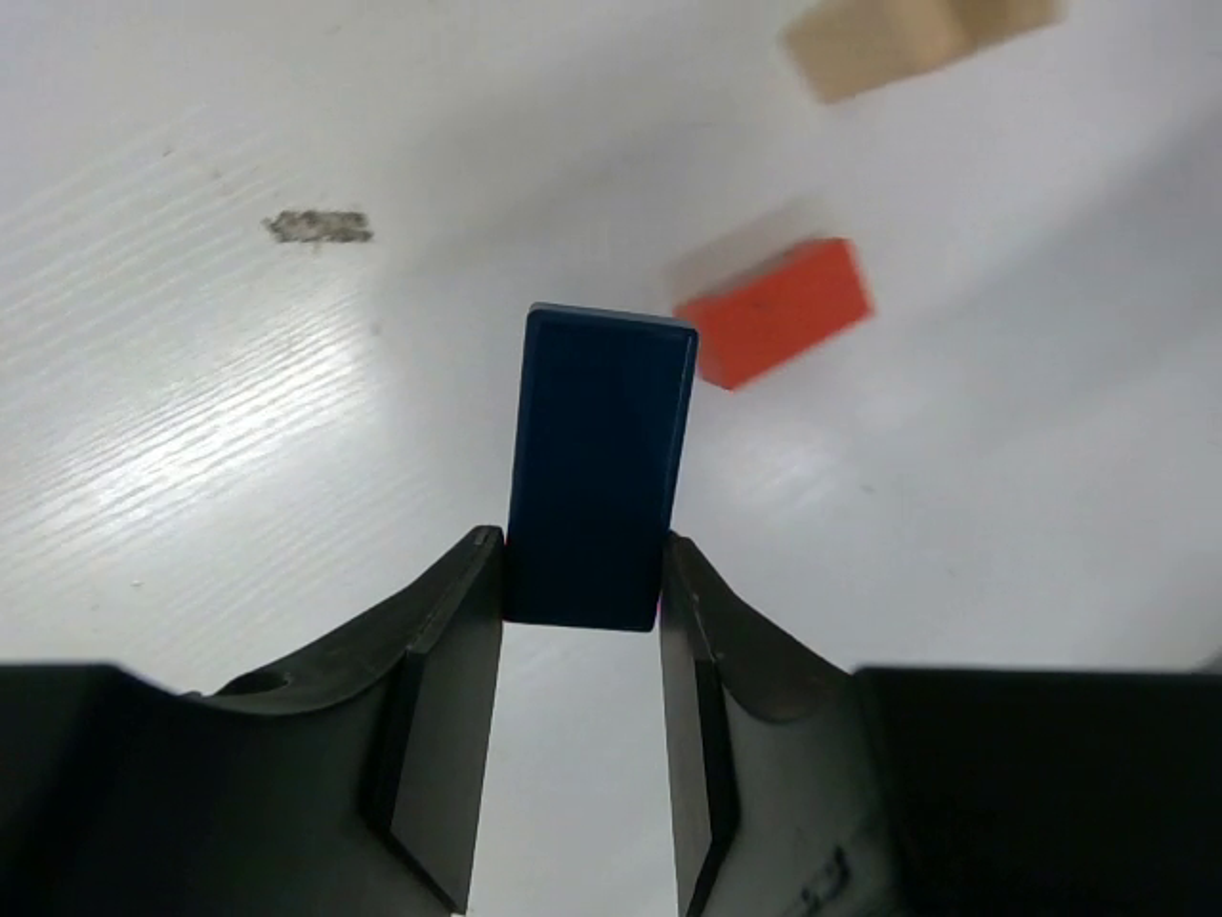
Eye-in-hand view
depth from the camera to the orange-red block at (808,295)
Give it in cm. 25.5 centimetres.
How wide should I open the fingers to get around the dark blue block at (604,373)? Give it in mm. 30 millimetres.
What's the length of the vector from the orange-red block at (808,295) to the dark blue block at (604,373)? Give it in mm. 147 millimetres.
